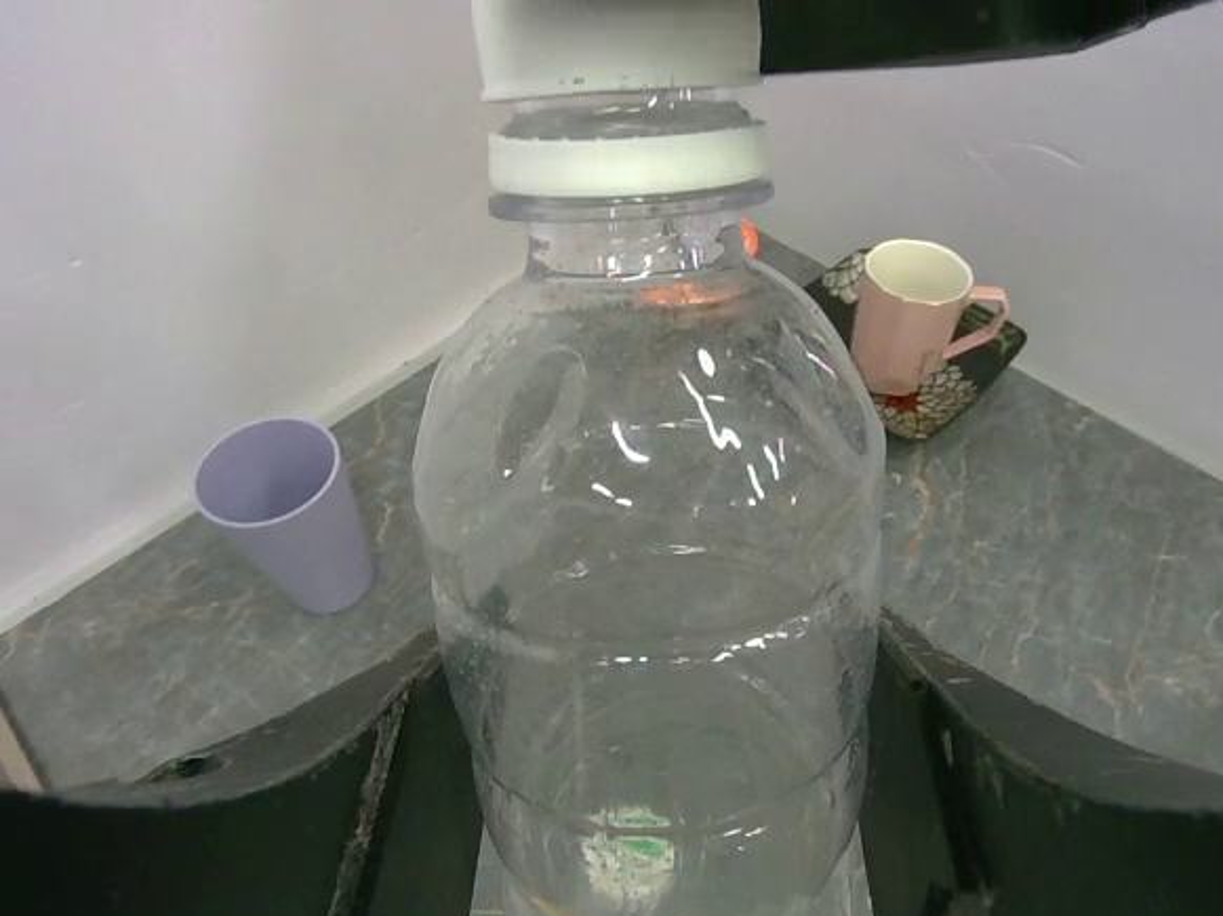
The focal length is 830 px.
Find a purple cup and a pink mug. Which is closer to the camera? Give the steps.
Purple cup: pixel (274, 485), depth ≈ 55.0 cm
Pink mug: pixel (918, 289), depth ≈ 65.9 cm
Compare the depths: 55.0 < 65.9
Closer to the camera: purple cup
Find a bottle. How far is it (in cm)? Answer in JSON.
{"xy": [647, 468], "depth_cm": 8.9}
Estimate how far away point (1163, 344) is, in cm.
69.8
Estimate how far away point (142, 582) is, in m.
0.597
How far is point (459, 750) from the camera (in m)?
0.113
